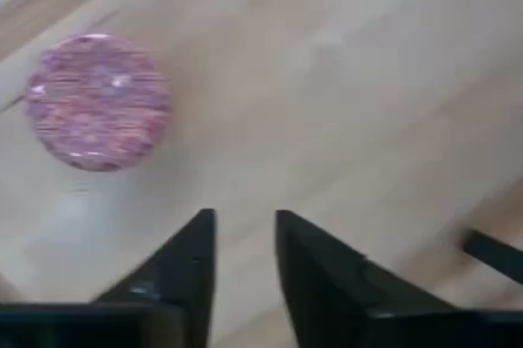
Input: The speckled pink holder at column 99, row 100: still ahead of the fingertips after they advance 3 centimeters in the direction they face? (yes/no)
Output: Yes.
Input: Point the gripper at the speckled pink holder: going by the camera picture, up or down?
Output: Shift up.
Input: How much do the fingers need to go left or right to get in line with the speckled pink holder in centimeters?
Output: Probably 6.2 centimeters to the left.
